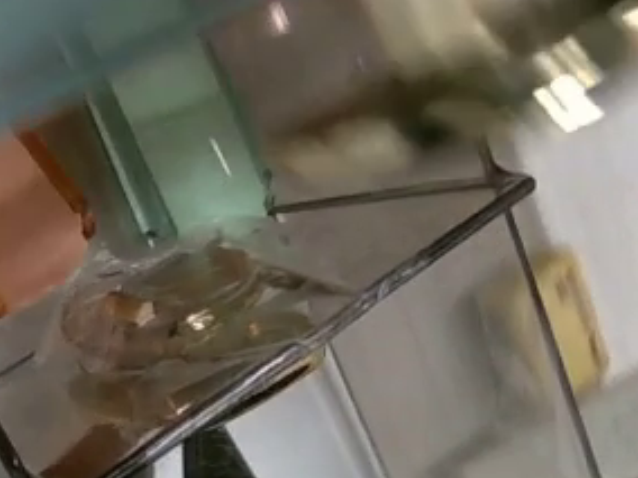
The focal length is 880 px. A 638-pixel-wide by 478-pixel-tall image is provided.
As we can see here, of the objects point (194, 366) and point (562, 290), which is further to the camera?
point (562, 290)

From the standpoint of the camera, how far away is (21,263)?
12.3 cm

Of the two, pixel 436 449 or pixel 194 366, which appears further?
pixel 436 449

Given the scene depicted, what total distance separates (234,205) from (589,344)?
99 millimetres

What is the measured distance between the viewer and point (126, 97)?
0.151 meters

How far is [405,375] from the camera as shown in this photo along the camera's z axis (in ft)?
0.668

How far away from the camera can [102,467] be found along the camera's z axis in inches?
4.10

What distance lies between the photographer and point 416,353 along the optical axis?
20.6cm

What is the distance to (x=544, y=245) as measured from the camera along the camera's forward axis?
0.233 m

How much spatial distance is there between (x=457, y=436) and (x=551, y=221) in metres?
0.061

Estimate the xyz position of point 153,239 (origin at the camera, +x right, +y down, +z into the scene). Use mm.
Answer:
(-29, 0, 151)

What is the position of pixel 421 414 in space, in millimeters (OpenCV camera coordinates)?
(23, 41, 206)

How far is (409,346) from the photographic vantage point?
20.5cm

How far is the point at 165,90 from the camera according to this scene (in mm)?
154

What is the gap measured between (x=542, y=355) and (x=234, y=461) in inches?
4.58

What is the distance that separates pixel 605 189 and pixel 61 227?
0.545 feet

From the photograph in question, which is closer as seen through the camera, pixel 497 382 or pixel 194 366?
pixel 194 366

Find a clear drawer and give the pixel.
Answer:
(149, 346)
